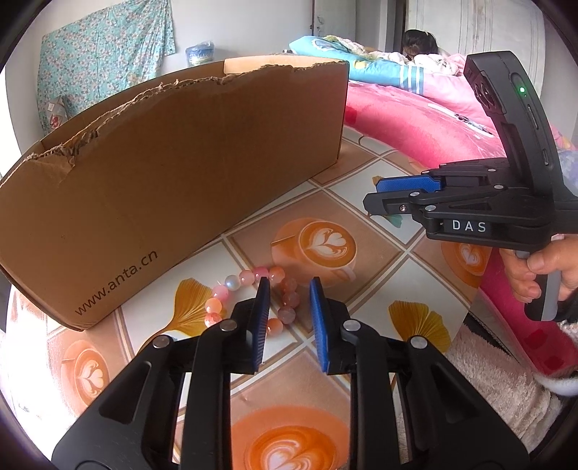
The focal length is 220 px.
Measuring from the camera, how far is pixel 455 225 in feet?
0.30

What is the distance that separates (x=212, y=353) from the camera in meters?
0.06

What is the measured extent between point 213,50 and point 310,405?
2.16m

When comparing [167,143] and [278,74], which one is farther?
[278,74]

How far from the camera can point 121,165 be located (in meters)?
0.08

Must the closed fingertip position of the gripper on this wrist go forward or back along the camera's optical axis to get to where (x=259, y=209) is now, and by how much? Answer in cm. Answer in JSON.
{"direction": "forward", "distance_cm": 5.0}

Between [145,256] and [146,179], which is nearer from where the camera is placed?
[146,179]

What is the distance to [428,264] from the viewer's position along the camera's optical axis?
142mm

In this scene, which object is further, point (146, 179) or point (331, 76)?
point (331, 76)

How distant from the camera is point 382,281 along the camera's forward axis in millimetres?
135

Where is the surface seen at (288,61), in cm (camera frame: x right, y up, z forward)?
(-0.3, 18.2, 18.8)

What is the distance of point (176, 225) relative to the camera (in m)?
0.13

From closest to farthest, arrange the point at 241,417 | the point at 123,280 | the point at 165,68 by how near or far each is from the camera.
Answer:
the point at 241,417, the point at 123,280, the point at 165,68

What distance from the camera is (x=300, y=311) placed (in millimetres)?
123

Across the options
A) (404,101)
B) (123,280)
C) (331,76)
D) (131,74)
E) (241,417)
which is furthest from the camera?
(131,74)

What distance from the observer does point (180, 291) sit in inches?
5.02

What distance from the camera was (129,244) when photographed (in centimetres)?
10.4

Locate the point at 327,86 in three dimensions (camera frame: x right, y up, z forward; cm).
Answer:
(3.0, 11.8, 15.3)

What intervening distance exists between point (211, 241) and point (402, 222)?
156 mm

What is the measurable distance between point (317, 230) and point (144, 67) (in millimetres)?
2143

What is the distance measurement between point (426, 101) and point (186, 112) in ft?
2.02

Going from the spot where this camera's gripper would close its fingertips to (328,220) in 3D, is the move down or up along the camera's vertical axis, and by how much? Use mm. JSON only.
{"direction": "up", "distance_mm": 43}

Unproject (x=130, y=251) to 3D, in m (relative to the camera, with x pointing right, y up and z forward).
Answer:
(-0.095, -0.013, 0.106)

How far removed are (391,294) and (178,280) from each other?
14.0 centimetres

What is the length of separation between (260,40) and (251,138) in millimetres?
2387

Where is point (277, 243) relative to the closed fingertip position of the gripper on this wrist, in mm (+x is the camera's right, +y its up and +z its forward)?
(-9, 26, 27)

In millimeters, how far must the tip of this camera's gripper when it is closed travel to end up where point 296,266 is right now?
18
